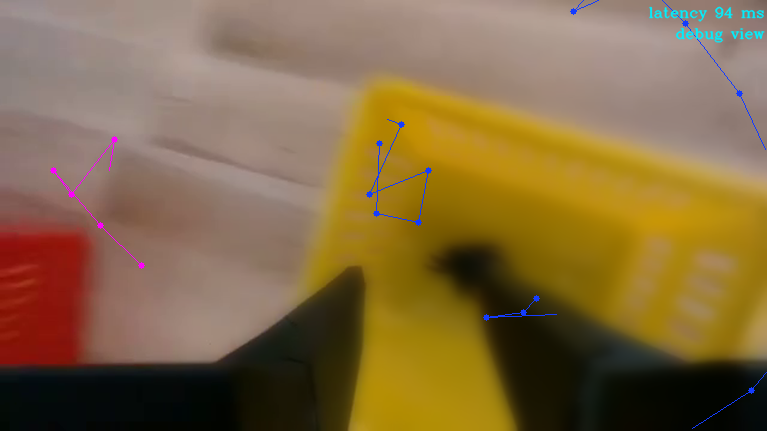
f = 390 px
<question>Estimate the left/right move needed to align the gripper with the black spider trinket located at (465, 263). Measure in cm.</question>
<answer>Right: 1.9 cm</answer>
